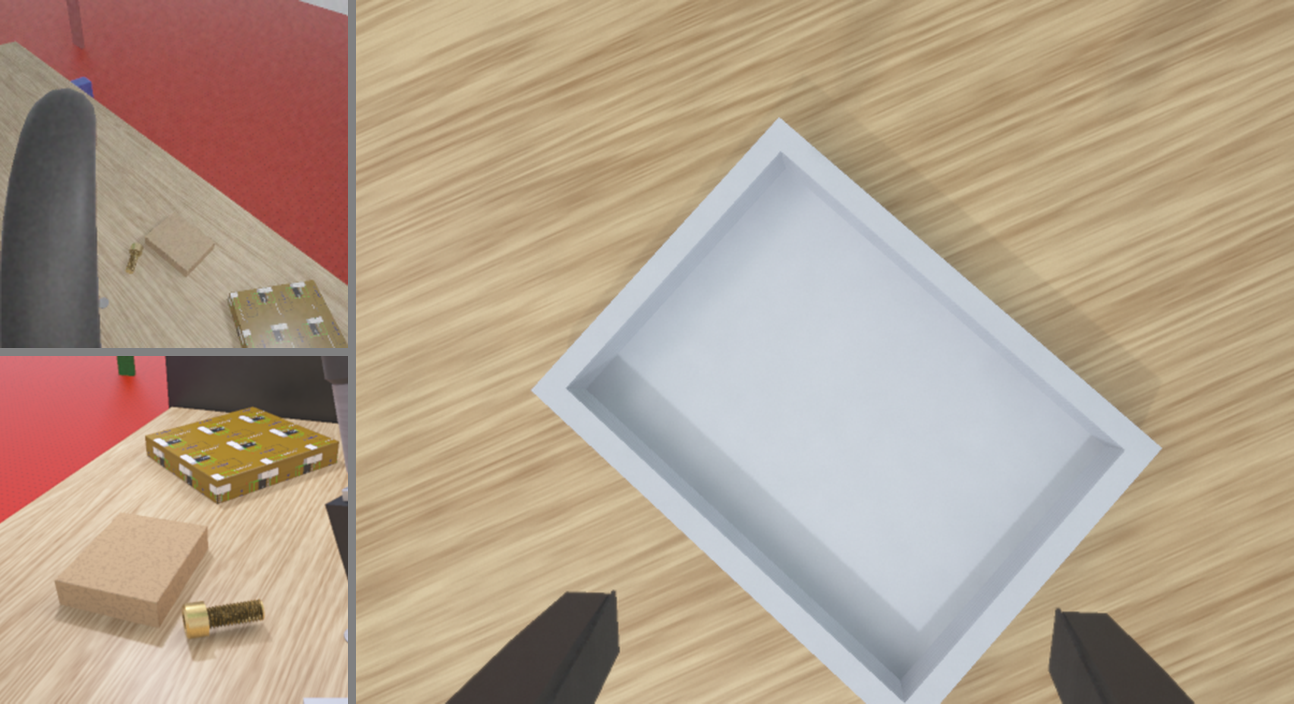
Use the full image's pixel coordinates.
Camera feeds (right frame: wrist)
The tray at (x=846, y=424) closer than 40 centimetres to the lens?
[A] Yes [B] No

[A]

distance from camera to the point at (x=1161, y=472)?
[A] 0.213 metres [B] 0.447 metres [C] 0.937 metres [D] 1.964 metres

[A]

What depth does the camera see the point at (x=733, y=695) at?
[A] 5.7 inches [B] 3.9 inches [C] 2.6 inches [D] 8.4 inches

[D]

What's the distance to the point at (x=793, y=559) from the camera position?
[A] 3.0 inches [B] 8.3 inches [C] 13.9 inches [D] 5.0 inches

[B]

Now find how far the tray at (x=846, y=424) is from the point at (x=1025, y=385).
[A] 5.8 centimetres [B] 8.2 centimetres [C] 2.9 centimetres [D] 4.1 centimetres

[A]

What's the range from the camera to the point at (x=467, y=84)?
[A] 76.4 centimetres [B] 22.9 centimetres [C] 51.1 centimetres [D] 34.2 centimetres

[B]

